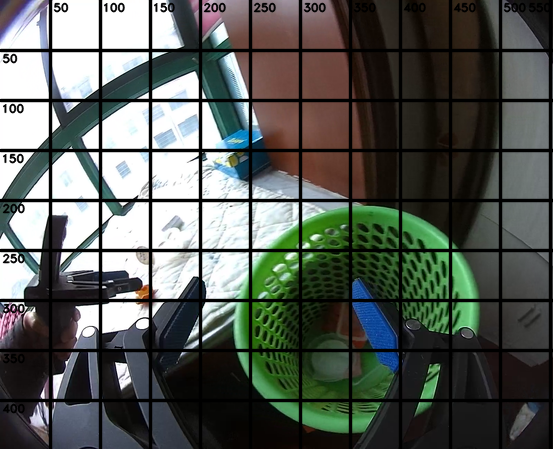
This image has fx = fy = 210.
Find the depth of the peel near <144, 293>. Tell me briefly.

Around 332 millimetres.

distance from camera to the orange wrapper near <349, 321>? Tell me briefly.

340 millimetres, roughly.

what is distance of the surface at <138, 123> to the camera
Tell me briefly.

Roughly 665 millimetres.

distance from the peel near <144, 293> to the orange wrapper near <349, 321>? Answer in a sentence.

I'd say 383 millimetres.

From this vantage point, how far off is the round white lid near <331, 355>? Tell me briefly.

Looks like 329 millimetres.

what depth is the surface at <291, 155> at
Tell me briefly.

Maybe 461 millimetres.

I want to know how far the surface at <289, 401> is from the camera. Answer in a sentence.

I'd say 133 millimetres.

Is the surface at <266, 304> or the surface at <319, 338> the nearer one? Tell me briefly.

The surface at <266, 304>, I think.

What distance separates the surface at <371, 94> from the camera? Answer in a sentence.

I'd estimate 234 millimetres.

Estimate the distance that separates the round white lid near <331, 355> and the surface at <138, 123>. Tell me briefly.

Somewhere around 998 millimetres.

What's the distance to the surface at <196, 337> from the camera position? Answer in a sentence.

The surface at <196, 337> sits about 262 millimetres away.

